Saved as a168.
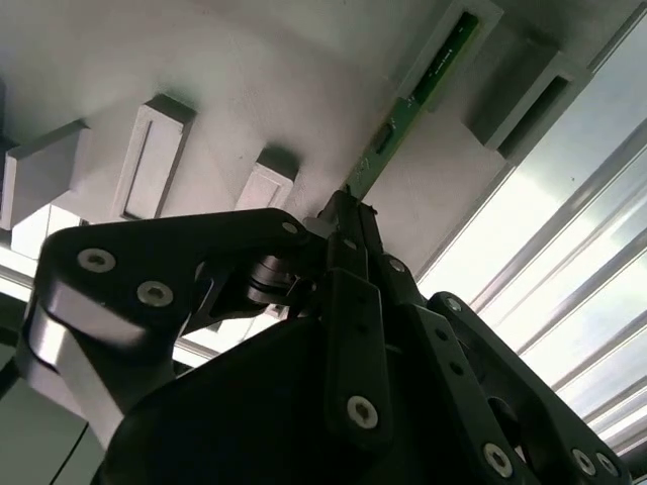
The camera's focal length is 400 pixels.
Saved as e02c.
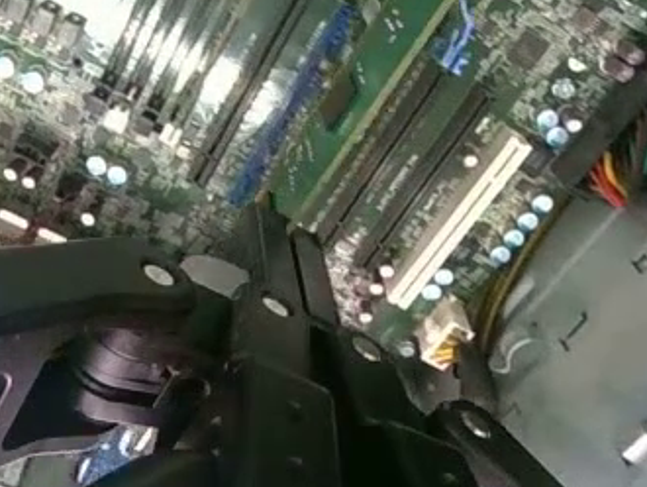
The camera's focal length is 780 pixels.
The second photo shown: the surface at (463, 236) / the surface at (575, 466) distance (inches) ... 4.4
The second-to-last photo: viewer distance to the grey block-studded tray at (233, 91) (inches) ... 6.1
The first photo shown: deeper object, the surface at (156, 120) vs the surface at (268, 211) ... surface at (156, 120)
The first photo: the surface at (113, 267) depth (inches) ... 2.9
